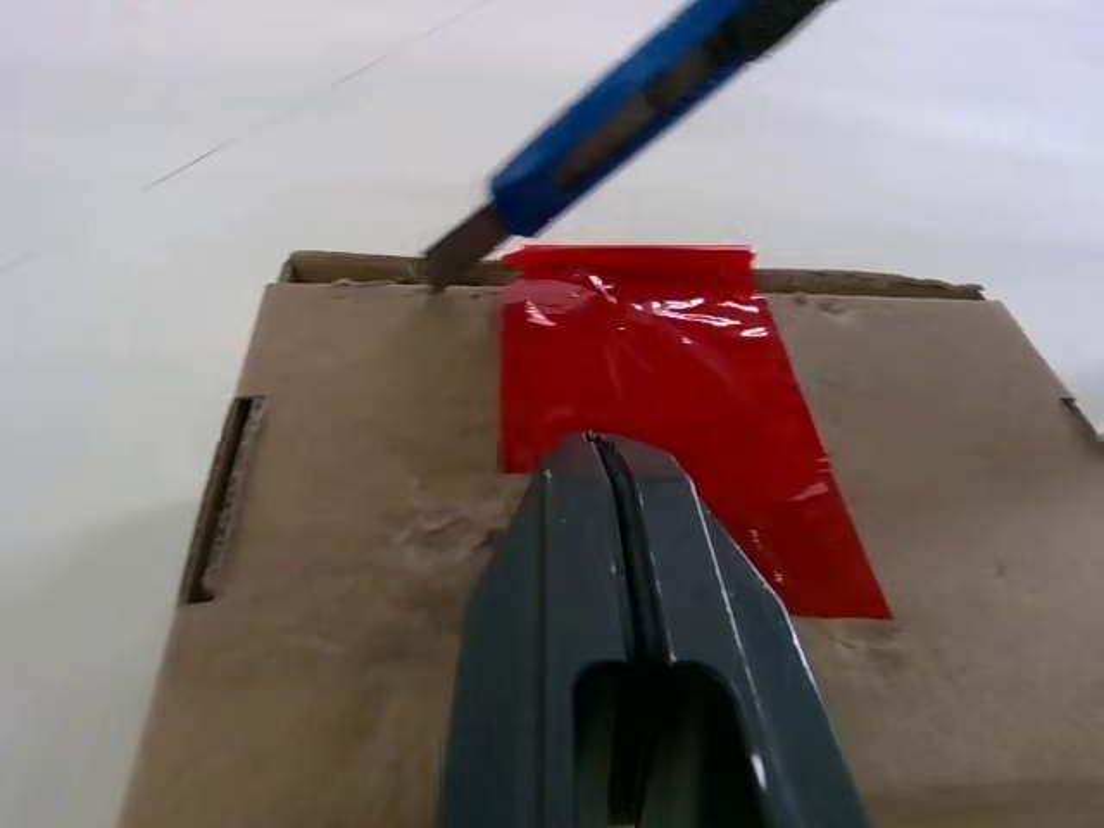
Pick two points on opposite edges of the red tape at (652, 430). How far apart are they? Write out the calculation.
Actual size ~ 5.2 cm
Opposite edges: (500, 429), (816, 432)
Size in the image = sqrt((816 - 500)**2 + (432 - 429)**2) = 316 px
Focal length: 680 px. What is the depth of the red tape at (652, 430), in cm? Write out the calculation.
Depth = focal length * actual size / size in the image = 680 * 5.2 / 316 = 11.2 cm
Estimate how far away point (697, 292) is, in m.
0.130
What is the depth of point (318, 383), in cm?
11.0
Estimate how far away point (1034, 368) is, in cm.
13.1
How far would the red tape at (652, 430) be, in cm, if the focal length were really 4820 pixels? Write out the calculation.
Depth = focal length * actual size / size in the image = 4820 * 5.2 / 316 = 79.3 cm
